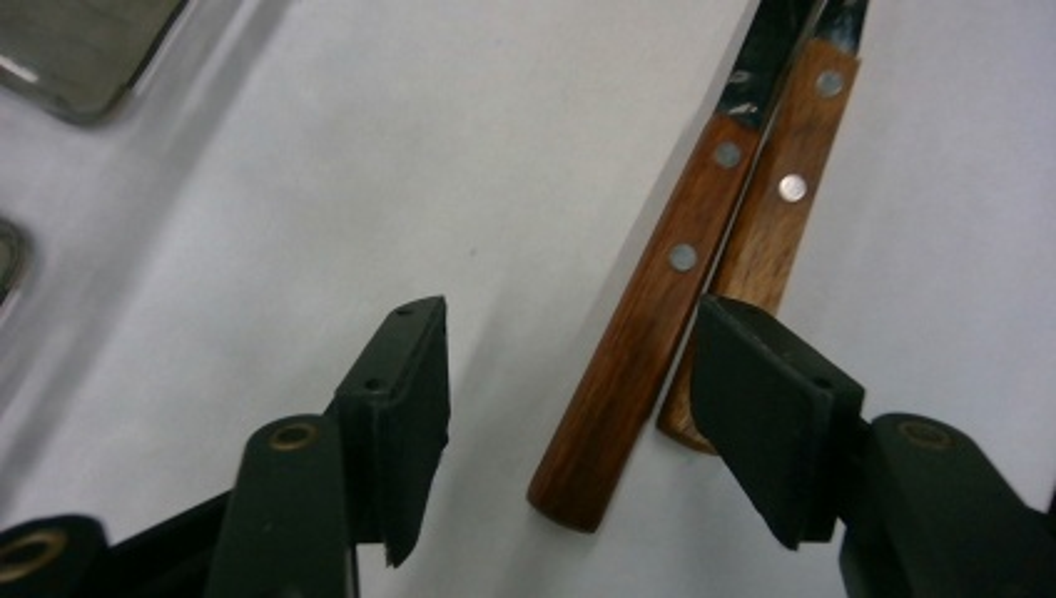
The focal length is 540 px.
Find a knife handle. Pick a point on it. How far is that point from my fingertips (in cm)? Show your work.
Where the fingertips would meet: at (576, 330), depth: about 11.2 cm
Knife handle: at (613, 399), depth: about 11.5 cm
Ahead = object depth - fingertip depth = 11.5 - 11.2 = 0.3 cm
Right of the fingertips: about 0.8 cm
Down from the fingertips: about 1.5 cm
Straight-line distance = sqrt(ahead^2 + right^2 + down^2) = sqrt(0.3^2 + 0.8^2 + 1.5^2) = 1.7 cm
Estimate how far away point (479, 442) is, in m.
0.122
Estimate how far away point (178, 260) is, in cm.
12.9
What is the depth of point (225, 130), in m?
0.134
